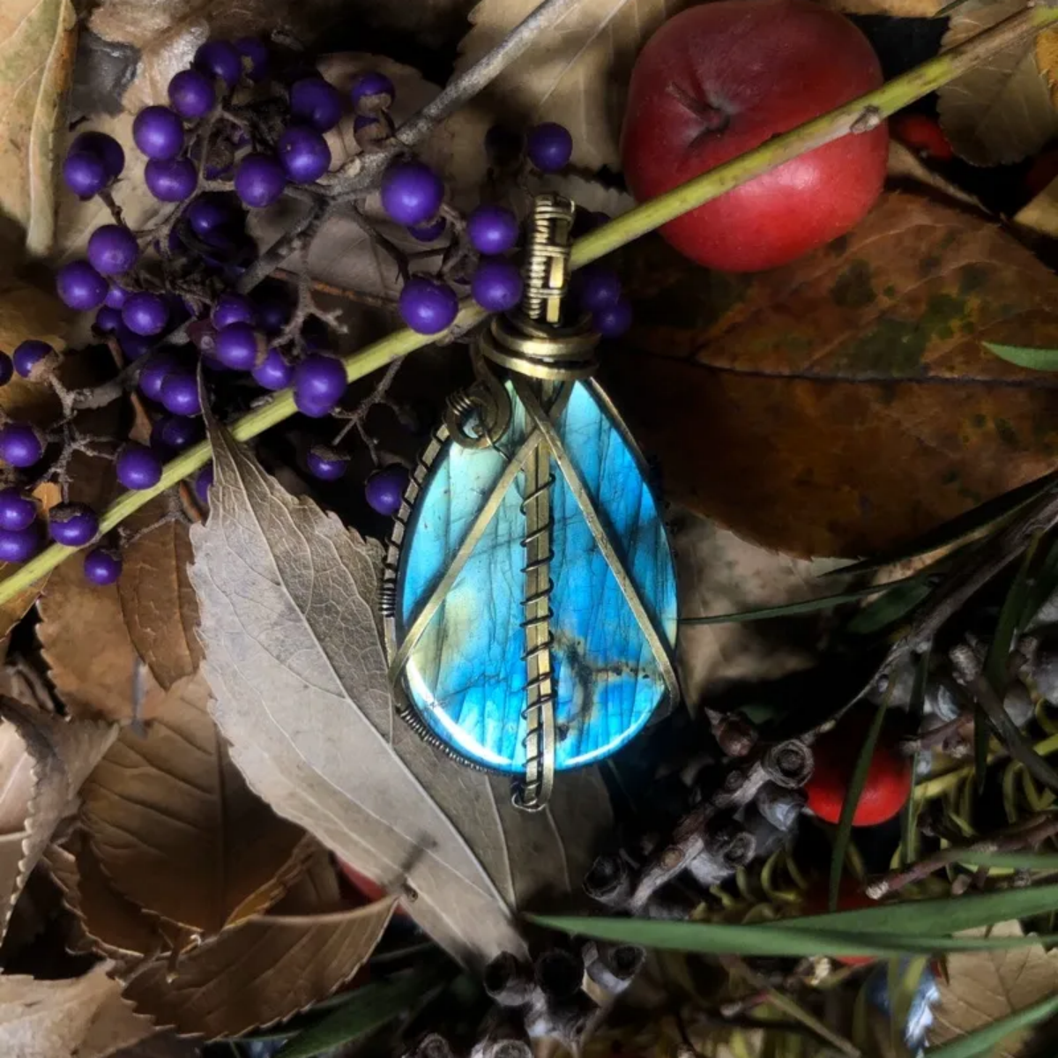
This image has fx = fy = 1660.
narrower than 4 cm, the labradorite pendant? Yes
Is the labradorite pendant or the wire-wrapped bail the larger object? Probably the labradorite pendant.
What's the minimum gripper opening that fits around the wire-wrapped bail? roughly 0.7 cm
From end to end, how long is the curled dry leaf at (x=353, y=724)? It measures roughly 4.9 cm.
